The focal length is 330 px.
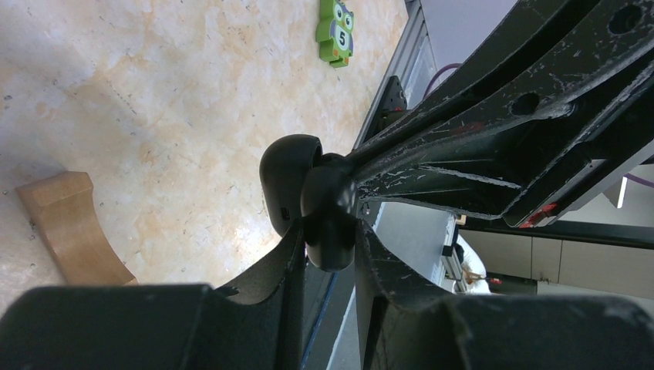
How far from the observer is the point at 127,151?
21.2 cm

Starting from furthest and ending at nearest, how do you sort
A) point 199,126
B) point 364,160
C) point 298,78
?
point 298,78 > point 199,126 > point 364,160

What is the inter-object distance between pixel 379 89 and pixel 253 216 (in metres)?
0.316

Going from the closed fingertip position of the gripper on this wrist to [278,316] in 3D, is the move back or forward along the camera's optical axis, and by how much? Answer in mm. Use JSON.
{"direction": "back", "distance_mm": 89}

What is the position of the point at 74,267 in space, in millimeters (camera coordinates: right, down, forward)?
(-142, 45, 182)

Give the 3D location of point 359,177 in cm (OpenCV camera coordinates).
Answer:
(1.2, -0.3, 14.2)

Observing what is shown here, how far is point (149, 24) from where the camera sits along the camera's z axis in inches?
8.64

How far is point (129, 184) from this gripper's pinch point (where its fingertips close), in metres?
0.148

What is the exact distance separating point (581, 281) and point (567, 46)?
15.432 feet

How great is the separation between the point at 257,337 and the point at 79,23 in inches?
8.76

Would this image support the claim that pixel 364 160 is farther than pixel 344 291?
No

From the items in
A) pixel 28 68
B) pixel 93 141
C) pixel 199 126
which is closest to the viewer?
pixel 28 68

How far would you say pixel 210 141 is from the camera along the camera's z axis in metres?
0.264

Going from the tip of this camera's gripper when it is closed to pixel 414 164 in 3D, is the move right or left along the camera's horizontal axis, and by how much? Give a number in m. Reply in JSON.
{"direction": "right", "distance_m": 0.035}

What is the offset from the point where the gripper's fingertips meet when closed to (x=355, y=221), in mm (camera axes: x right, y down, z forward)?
(9, -4, -14)

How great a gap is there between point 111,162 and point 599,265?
476.7 cm

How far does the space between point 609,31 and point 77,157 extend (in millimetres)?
248

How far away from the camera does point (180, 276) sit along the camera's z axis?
0.813ft

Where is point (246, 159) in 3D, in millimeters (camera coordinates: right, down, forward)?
(-77, -22, 298)

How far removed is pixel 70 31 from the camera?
184mm

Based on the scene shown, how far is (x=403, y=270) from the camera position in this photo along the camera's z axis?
0.090 metres

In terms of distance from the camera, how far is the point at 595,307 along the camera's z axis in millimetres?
32

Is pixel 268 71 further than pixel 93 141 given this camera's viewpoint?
Yes

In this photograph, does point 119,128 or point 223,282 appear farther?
point 223,282

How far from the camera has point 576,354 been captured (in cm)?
2.9

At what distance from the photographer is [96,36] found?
0.195 m
